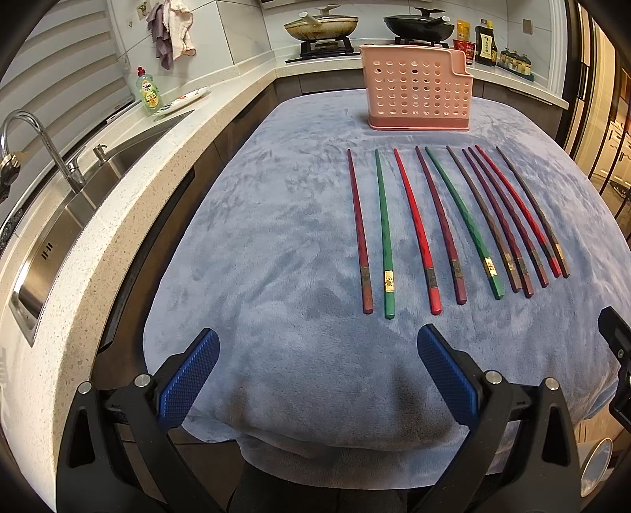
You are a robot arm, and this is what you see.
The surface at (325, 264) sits 210mm from the camera.
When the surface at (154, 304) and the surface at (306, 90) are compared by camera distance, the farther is the surface at (306, 90).
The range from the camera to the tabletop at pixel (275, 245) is 235mm.
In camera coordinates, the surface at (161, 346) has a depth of 187mm.
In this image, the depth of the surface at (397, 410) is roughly 130mm.
